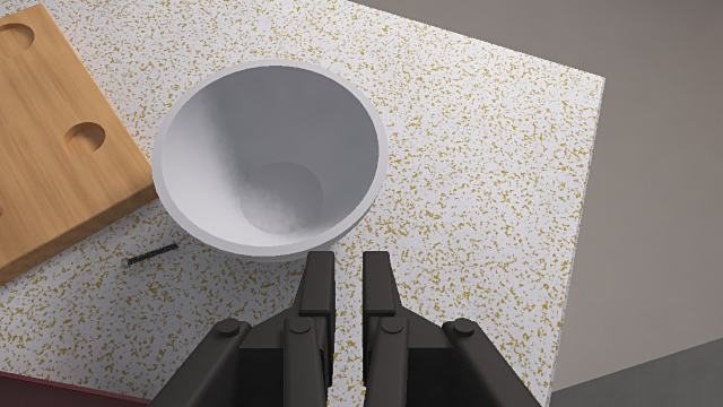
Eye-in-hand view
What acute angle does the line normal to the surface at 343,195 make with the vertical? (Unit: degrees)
52

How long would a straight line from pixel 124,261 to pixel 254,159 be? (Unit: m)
0.071

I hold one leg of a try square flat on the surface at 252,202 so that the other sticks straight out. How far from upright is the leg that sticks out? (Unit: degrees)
0

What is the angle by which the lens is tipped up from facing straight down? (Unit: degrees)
28

